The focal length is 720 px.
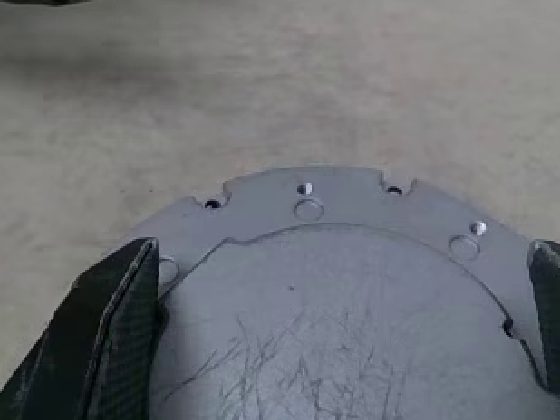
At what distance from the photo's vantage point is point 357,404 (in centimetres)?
9.5

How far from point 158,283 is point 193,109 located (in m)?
0.069

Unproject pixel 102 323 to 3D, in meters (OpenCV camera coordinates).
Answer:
(-0.021, 0.013, 0.084)

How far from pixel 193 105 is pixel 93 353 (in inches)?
3.78

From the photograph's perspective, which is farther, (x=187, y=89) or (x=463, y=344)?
(x=187, y=89)

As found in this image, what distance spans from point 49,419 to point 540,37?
0.508ft

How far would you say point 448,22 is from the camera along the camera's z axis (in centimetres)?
18.4

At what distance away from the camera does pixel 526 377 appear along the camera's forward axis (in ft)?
0.323

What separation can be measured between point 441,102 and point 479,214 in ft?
0.176

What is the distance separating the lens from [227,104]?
0.166m

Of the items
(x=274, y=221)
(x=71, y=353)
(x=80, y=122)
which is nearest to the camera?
(x=71, y=353)

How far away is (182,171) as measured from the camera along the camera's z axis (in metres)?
0.154

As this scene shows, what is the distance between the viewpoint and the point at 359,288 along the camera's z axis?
4.21 inches

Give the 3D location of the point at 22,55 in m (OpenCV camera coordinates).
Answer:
(-0.063, -0.038, 0.172)

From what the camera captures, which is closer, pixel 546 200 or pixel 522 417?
pixel 522 417

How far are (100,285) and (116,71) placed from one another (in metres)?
0.091

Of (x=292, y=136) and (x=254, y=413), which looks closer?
(x=254, y=413)

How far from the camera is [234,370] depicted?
98 millimetres

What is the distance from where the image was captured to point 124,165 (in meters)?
0.154

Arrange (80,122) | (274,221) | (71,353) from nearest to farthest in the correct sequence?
(71,353)
(274,221)
(80,122)

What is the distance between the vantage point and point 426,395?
9.6 cm

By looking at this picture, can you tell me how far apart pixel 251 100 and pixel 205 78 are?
0.52 inches

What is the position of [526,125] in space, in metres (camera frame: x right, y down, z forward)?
(0.056, -0.019, 0.163)
